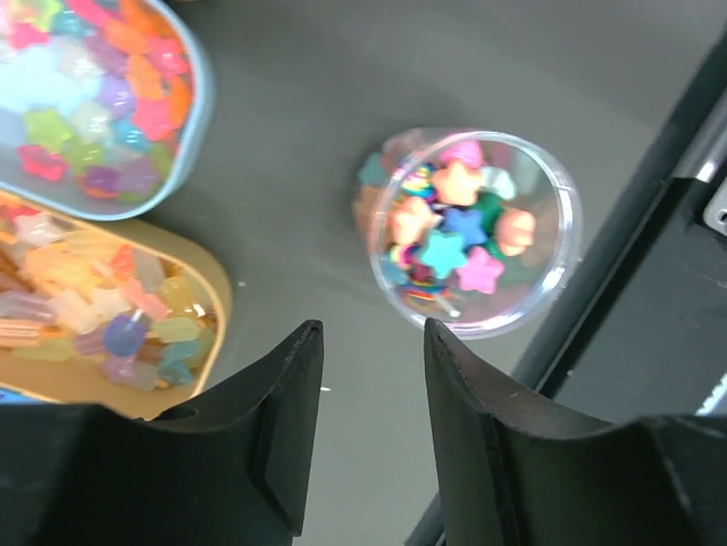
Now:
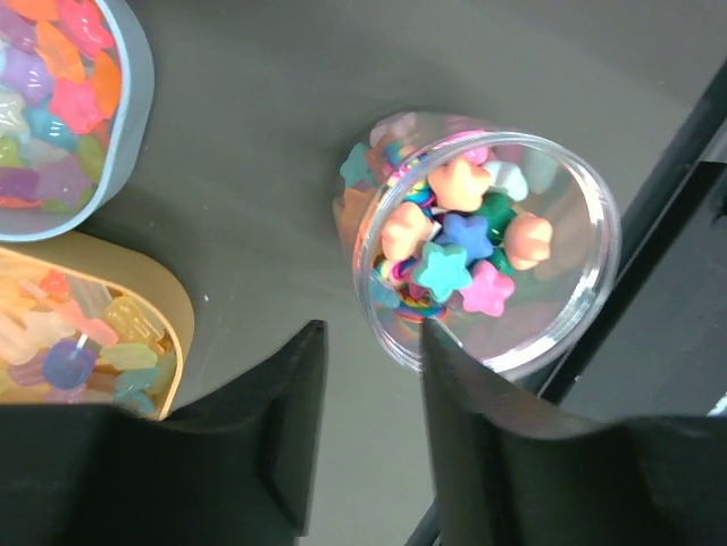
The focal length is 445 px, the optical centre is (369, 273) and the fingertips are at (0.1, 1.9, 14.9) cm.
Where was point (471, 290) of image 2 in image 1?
[467, 270]
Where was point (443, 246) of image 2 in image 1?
[443, 232]
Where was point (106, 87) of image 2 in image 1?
[178, 103]
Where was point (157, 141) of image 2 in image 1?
[212, 149]
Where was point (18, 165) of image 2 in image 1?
[102, 164]
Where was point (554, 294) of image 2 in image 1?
[536, 277]
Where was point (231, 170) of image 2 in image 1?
[270, 174]
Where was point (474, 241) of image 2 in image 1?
[469, 229]
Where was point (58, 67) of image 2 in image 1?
[142, 88]
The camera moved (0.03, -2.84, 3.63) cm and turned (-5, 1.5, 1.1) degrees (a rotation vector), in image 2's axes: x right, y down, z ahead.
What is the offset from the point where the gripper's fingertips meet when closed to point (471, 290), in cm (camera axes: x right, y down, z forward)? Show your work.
Match in image 1: (467, 270)
Lens distortion: small
Without the rotation = (467, 270) rotated by (5, -1.5, -1.1) degrees = (455, 229)
Shift in y = 229 - 290 = -61 px
Pixels from centre = 229 - 273 = -44 px
Depth = (focal length × move down - pixels from centre × move ahead) / shift = (445 × (-2.84) - (-44) × 3.63) / (-61) = (-1263.8 - (-159.72)) / (-61) = -1104.08 / (-61) = 18.1 cm
Right of the camera = (x - centre x) × depth / focal length = (471 - 369) × 18.1 / 445 = 4.1 cm
Down from the camera = (y - centre y) × depth / focal length = (290 - 273) × 18.1 / 445 = 0.7 cm
Offset = (right, down, depth) - fingertips = (4.1, 0.7, 18.1) - (0.1, 1.9, 14.9) = (4.0, -1.2, 3.2) cm
If I closed now, would that point be between the fingertips? no
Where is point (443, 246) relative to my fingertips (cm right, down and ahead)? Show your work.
Match in image 1: (443, 232)
Lens distortion: small
Without the rotation = (443, 232) rotated by (5, -1.5, -1.1) degrees = (431, 191)
Shift in y = 191 - 246 = -55 px
Pixels from centre = 191 - 273 = -82 px
Depth = (focal length × move down - pixels from centre × move ahead) / shift = (445 × (-2.84) - (-82) × 3.63) / (-55) = (-1263.8 - (-297.66)) / (-55) = -966.14 / (-55) = 17.6 cm
Right of the camera = (x - centre x) × depth / focal length = (443 - 369) × 17.6 / 445 = 2.9 cm
Down from the camera = (y - centre y) × depth / focal length = (246 - 273) × 17.6 / 445 = -1.1 cm
Offset = (right, down, depth) - fingertips = (2.9, -1.1, 17.6) - (0.1, 1.9, 14.9) = (2.8, -3.0, 2.7) cm
If I closed now, would that point be between the fingertips? no
